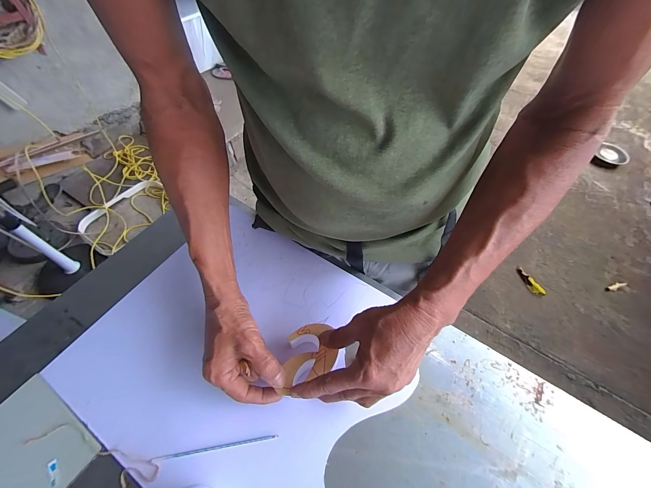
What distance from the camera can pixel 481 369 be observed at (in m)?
0.376

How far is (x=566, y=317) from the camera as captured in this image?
121.5 cm

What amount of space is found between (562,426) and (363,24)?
18.80 inches

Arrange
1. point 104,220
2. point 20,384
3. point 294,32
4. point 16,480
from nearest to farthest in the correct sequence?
point 294,32, point 16,480, point 20,384, point 104,220

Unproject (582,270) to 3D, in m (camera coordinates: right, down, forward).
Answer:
(1.262, 0.132, 1.377)

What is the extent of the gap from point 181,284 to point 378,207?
0.330 metres

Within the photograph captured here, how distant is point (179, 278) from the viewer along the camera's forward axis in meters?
0.438

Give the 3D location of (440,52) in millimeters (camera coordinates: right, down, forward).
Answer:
(78, -131, 192)

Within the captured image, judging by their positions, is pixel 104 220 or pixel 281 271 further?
pixel 104 220

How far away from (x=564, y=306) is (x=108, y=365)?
1.617 meters

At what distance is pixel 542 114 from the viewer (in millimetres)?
252

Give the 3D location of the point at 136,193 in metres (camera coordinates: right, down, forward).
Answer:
(-1.036, -0.279, 1.539)

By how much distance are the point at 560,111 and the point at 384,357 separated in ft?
0.880

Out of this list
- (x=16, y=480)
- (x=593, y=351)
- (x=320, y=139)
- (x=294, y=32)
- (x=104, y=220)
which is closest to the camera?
(x=294, y=32)

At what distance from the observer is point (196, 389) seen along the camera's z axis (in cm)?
36.1

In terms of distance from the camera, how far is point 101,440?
0.320 meters

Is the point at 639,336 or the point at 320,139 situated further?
the point at 639,336

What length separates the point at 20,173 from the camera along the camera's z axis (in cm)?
107.3

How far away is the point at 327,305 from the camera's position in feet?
1.366

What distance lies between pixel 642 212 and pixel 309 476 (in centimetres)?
226.4

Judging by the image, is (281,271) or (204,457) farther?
(281,271)

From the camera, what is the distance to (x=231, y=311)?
31.9 centimetres

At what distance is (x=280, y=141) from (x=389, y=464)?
1.207ft
